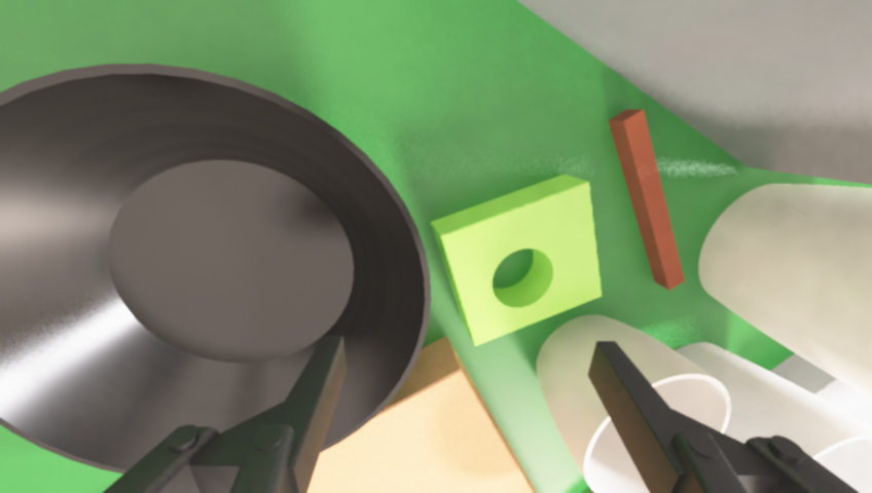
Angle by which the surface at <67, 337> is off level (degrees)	52°
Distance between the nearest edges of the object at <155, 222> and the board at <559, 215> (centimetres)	1.9 cm
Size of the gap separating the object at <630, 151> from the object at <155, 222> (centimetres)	10.3 cm
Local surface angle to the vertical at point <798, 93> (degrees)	0°
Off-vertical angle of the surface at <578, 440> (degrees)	1°
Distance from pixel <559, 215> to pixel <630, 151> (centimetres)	4.5 cm
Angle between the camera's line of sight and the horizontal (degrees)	66°
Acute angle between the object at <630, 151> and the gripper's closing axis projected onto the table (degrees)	60°
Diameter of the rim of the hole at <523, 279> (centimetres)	2.9 cm
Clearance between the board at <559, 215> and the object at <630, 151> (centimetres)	2.7 cm
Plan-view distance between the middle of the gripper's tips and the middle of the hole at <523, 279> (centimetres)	4.2 cm
